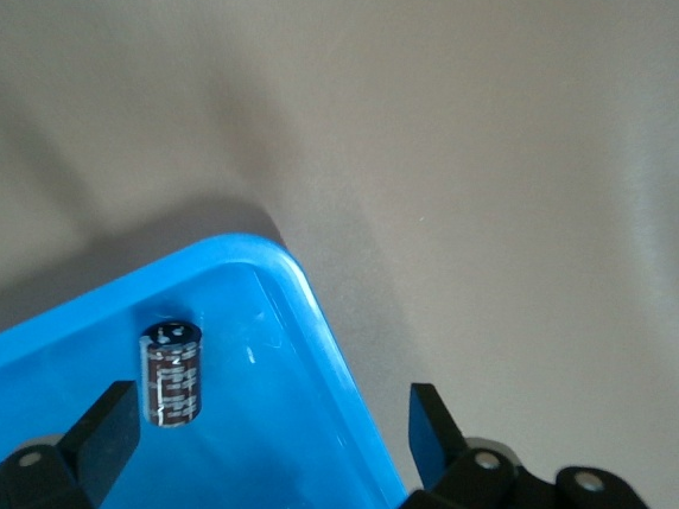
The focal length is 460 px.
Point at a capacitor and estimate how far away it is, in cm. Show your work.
Position in the image: (171, 375)
Opposite edges: (170, 322), (170, 426)
Span in pixels = 426 − 322 = 104 px
True span ≈ 5.2 cm
Distance = focal length × true span / span in pixels = 460 × 5.2 / 104 = 23.0 cm
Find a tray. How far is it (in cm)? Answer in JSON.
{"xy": [317, 306], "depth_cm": 22.6}
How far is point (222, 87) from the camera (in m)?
0.217
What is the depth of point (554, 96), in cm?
25.0
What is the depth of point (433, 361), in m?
0.288
